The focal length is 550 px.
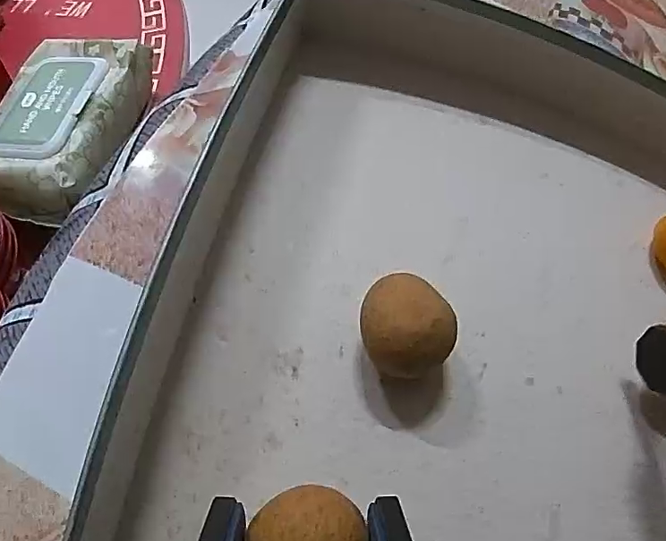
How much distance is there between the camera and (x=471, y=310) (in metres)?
0.15

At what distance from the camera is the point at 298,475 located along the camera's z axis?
5.05 inches

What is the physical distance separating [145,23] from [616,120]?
1.410 feet

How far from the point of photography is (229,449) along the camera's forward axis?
0.425ft

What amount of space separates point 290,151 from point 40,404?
0.348ft

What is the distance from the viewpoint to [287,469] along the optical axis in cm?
12.9

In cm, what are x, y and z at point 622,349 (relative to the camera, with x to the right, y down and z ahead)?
(9.1, 2.1, 15.5)

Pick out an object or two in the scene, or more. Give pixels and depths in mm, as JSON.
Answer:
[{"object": "brown fruit", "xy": [306, 538], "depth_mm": 100}, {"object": "tray", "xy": [274, 56], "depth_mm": 163}]

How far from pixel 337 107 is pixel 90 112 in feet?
0.78

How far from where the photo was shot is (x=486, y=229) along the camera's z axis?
0.17 metres

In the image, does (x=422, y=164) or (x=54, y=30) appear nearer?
(x=422, y=164)

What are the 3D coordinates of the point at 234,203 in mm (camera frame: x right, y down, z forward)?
(-28, -20, 160)

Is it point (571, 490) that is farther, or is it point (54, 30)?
point (54, 30)

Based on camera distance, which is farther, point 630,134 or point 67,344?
point 630,134

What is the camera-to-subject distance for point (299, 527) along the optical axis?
0.333ft

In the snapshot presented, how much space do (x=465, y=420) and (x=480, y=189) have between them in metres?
0.07

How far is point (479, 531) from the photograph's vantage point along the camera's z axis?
0.414ft

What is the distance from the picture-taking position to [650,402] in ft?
0.48
